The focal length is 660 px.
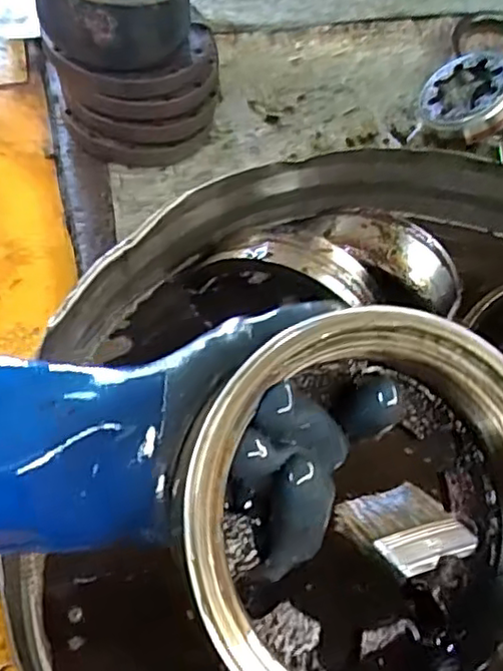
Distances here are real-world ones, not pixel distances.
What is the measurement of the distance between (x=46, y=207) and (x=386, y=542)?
84.2cm

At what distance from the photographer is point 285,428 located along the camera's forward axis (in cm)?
26.3

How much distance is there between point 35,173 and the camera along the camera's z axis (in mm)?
1087

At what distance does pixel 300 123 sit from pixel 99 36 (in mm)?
394

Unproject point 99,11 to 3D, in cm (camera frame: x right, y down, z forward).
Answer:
(-19.4, -41.3, 86.0)

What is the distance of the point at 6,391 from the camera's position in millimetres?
293

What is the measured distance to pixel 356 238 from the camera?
0.55 metres

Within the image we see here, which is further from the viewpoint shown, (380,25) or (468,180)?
(380,25)

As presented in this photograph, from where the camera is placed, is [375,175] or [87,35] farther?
[87,35]

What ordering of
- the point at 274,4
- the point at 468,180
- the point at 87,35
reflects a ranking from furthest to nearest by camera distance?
the point at 274,4 > the point at 87,35 > the point at 468,180

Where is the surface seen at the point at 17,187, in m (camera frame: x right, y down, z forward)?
(-0.374, -0.237, 1.073)

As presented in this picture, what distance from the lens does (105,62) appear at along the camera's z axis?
943 mm

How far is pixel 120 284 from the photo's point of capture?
537 millimetres

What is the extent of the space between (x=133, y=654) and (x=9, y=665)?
287mm

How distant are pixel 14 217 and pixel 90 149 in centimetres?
15.9

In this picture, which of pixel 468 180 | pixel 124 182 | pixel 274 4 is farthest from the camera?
pixel 274 4

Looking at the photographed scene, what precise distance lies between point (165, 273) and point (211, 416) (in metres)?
0.35

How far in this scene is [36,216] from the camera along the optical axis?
1039 millimetres

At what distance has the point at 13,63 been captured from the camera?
3.992ft

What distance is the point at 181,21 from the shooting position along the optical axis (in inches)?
38.23

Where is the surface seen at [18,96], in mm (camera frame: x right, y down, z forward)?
(-402, -411, 1161)

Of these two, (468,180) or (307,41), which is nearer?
(468,180)

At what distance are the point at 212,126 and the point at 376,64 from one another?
32.6 cm
